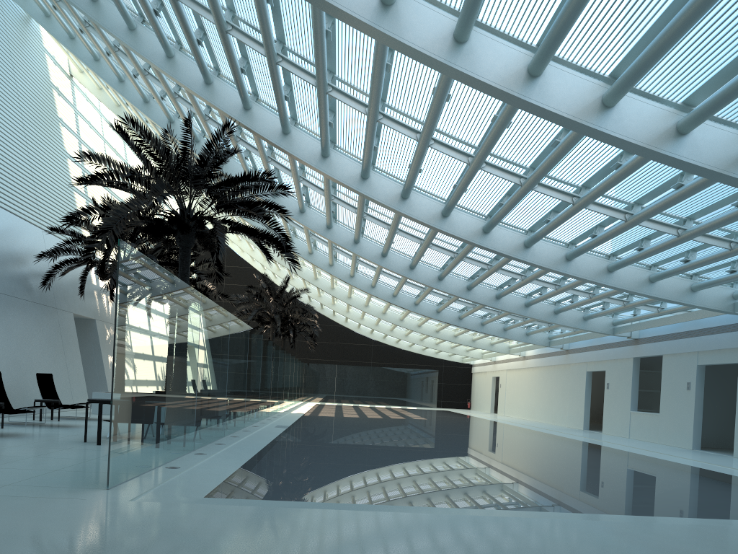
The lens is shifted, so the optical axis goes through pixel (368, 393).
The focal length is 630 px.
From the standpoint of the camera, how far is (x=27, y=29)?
21481mm

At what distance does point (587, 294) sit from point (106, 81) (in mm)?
15605

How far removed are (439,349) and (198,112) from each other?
2422cm

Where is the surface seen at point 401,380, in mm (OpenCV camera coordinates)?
(2209, -931, 43278)

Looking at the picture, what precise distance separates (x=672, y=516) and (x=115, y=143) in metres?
30.3

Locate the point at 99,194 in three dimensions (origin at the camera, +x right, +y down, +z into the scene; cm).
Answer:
(-1115, -826, 2602)

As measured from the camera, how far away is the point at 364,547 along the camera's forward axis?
188 inches

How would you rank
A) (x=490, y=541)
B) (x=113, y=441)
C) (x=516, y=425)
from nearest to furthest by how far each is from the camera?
1. (x=490, y=541)
2. (x=113, y=441)
3. (x=516, y=425)

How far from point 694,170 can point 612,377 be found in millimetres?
15031

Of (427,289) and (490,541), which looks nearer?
(490,541)

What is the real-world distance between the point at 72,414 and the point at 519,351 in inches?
791

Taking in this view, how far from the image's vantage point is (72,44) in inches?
749

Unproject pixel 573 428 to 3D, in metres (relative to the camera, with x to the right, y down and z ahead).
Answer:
(8.06, 1.37, 24.78)

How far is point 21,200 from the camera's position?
18770 millimetres

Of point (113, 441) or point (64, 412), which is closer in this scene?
point (113, 441)

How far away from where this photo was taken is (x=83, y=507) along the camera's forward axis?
5.71m

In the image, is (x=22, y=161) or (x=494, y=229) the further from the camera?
(x=22, y=161)

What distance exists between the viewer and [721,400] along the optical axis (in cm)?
1785

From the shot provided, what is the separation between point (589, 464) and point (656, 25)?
769cm

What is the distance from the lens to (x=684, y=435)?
675 inches

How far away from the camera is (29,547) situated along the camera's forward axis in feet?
14.2

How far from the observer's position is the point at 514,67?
24.3 feet

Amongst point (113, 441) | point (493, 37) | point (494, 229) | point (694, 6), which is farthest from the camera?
point (494, 229)
